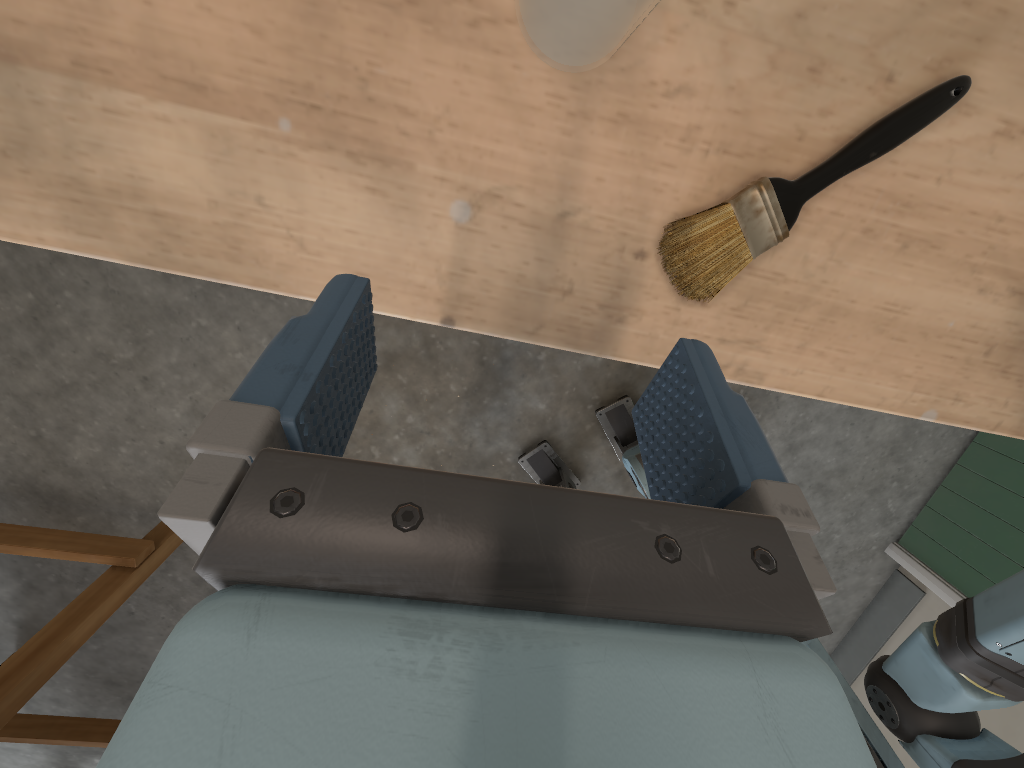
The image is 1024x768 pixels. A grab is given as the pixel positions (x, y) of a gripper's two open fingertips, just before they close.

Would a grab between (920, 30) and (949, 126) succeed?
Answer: No

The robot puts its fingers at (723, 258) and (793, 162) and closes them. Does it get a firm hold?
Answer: No

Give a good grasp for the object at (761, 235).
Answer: [[750, 166], [771, 255]]

